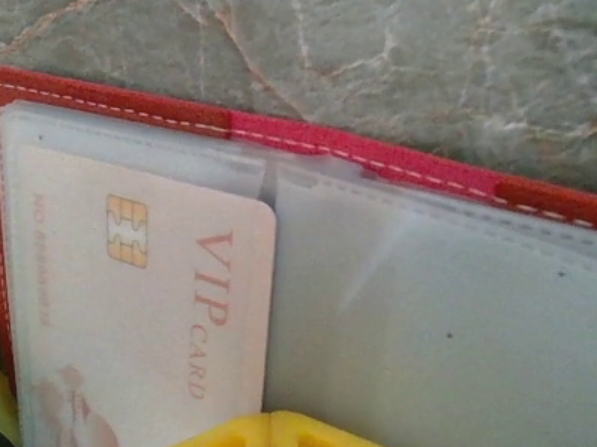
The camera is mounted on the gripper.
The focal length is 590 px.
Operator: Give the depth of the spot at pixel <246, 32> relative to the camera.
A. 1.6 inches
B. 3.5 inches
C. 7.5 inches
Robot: B
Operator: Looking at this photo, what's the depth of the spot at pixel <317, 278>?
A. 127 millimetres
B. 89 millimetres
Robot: B
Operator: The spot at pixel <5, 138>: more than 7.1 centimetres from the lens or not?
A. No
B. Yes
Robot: B
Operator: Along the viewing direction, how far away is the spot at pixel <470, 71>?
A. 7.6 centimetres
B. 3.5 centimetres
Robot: A
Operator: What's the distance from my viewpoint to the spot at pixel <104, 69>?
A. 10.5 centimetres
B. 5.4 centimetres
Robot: A
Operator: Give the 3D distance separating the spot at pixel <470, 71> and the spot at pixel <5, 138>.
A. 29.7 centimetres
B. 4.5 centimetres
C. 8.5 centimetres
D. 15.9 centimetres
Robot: C
